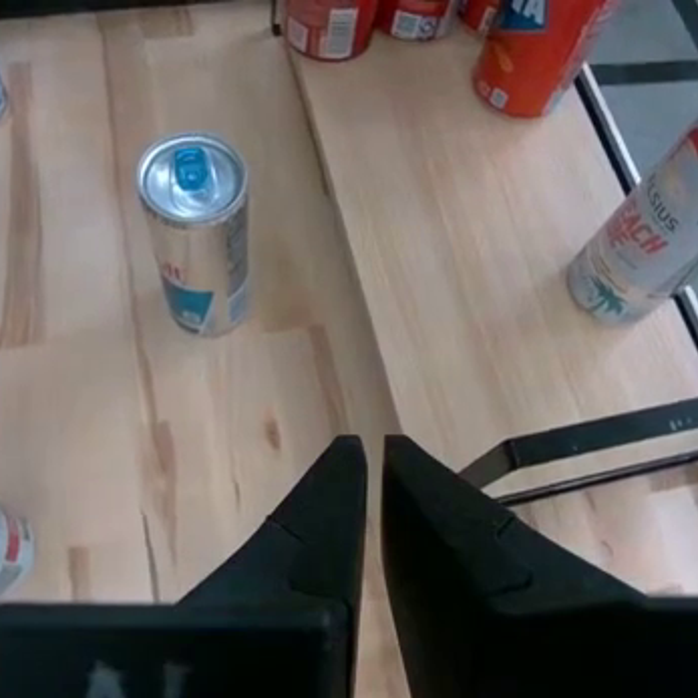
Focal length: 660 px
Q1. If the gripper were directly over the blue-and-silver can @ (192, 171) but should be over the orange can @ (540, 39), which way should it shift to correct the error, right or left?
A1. right

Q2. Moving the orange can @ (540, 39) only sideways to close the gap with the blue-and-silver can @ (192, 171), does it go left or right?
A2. left

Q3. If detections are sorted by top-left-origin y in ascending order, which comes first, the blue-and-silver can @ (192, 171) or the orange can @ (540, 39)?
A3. the orange can

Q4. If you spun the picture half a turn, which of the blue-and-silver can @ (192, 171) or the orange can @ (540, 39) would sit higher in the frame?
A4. the blue-and-silver can

